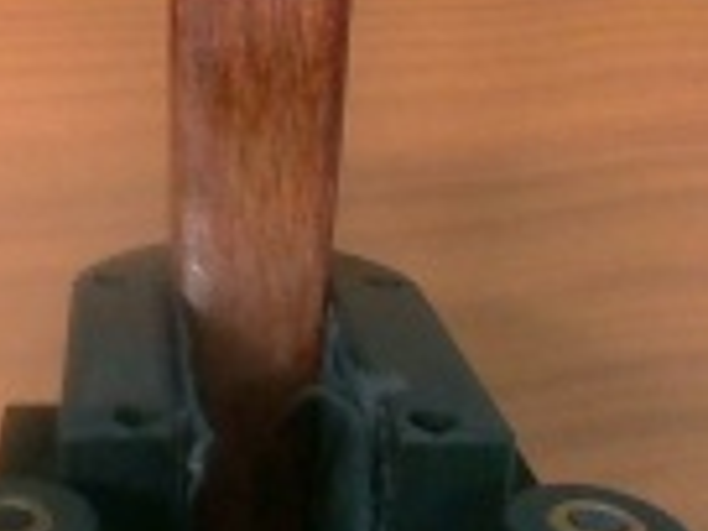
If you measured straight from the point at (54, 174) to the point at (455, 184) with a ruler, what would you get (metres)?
0.054 metres.
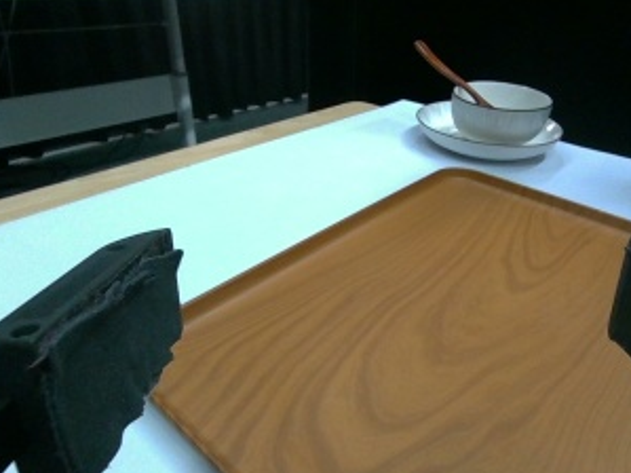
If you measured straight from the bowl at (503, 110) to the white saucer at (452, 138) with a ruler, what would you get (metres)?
0.063 metres.
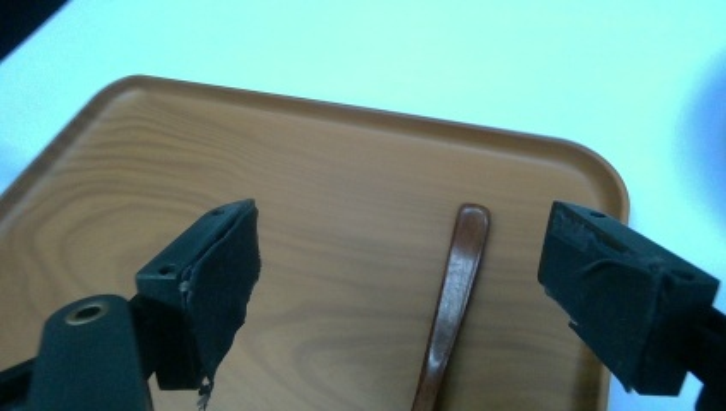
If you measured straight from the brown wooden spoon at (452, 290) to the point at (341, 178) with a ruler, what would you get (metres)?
0.091 metres.
